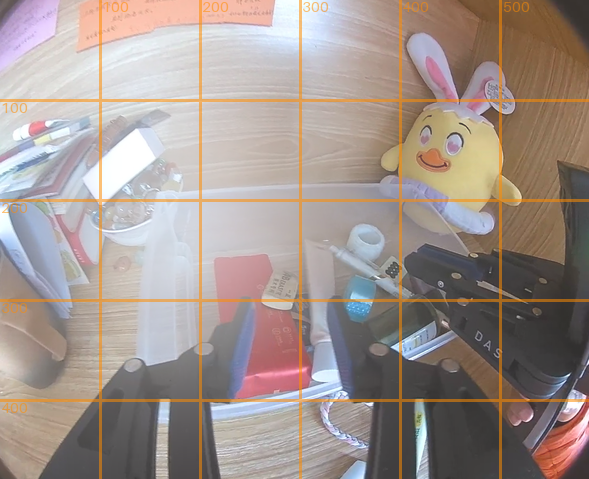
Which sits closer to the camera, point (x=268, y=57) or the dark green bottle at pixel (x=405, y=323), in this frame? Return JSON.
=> {"result": "dark green bottle at pixel (x=405, y=323)"}
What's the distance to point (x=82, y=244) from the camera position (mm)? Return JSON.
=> {"result_mm": 164}
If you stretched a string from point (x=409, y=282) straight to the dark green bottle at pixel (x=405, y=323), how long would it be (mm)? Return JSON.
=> {"result_mm": 79}
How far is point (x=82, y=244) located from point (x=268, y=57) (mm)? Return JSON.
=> {"result_mm": 265}
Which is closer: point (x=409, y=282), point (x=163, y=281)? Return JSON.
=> {"result": "point (x=163, y=281)"}
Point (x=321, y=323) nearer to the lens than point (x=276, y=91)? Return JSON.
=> {"result": true}
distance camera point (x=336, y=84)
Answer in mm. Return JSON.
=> {"result_mm": 249}
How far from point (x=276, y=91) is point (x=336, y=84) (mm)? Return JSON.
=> {"result_mm": 75}
